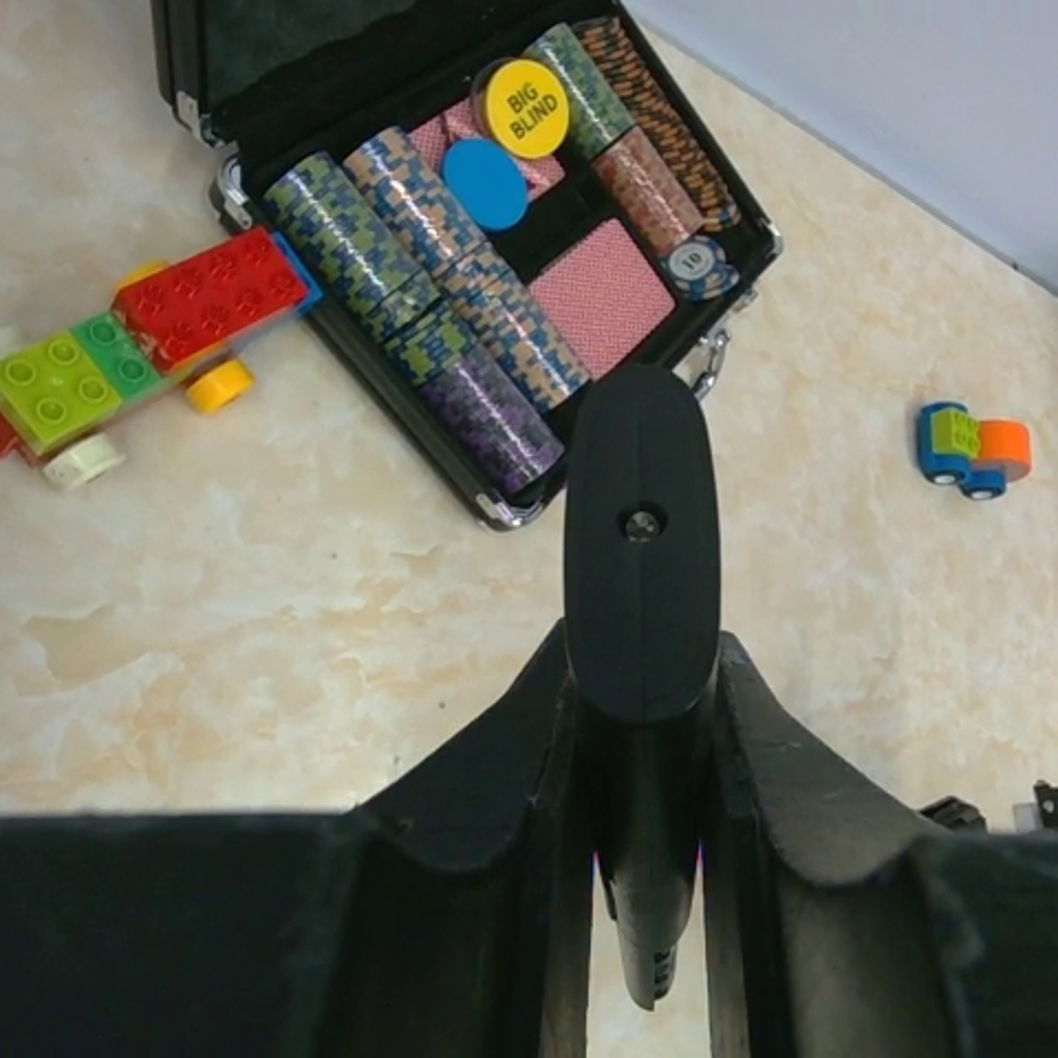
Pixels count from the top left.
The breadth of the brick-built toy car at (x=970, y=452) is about 5.4 cm.
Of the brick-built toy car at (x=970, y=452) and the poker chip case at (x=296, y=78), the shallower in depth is the poker chip case.
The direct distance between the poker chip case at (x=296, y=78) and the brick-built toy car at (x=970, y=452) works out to 52.2 cm.
